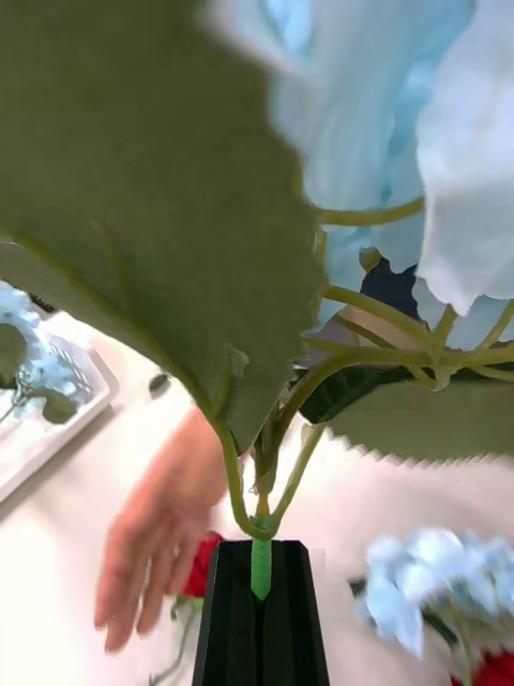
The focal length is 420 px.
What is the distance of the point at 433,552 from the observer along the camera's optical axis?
0.34 meters

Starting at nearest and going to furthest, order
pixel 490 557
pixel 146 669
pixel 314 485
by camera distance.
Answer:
pixel 490 557, pixel 146 669, pixel 314 485

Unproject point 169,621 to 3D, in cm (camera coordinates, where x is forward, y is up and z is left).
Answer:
(45.3, -30.1, 8.9)

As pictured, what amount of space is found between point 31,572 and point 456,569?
0.50 meters

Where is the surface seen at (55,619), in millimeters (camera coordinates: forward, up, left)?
(483, -319, 228)

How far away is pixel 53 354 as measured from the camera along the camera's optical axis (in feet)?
2.48

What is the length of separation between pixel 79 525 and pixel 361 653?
15.10 inches

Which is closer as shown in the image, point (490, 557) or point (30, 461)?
point (490, 557)

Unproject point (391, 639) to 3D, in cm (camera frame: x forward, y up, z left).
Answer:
(39.6, -28.0, -13.3)

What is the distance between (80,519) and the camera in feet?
1.90

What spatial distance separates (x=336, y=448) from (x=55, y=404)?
481 mm

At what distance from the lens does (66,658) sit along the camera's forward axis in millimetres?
449

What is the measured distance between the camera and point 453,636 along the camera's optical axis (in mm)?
354

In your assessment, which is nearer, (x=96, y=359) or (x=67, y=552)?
(x=67, y=552)

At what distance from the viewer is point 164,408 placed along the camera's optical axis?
0.70 m

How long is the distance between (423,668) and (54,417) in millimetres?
627

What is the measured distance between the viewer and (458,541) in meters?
0.34

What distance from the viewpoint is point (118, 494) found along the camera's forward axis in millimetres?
593

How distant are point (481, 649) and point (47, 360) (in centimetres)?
70.6

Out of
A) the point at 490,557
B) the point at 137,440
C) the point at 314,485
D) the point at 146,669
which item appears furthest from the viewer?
the point at 137,440

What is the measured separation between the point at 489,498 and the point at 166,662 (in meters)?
0.39

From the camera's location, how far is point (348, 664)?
389 millimetres
